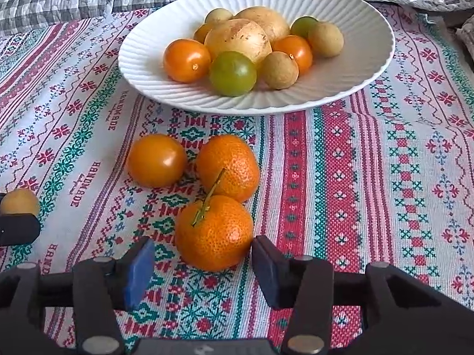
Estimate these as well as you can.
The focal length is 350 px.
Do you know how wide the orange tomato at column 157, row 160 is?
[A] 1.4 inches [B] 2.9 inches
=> [A] 1.4 inches
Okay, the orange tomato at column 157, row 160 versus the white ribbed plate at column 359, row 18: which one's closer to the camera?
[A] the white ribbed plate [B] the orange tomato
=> [B] the orange tomato
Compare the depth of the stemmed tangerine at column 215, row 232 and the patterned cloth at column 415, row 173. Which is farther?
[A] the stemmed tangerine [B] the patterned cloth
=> [B] the patterned cloth
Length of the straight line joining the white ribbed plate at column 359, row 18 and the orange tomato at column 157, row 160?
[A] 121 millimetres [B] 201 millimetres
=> [B] 201 millimetres
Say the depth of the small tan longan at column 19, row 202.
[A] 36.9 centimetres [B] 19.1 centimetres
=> [B] 19.1 centimetres
